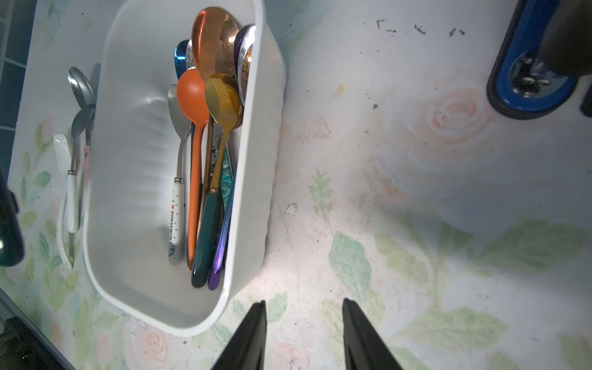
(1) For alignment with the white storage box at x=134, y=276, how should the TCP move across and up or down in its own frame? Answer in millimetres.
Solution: 149 millimetres left, 62 millimetres down
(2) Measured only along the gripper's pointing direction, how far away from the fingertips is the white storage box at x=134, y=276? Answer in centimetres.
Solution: about 7.2 centimetres
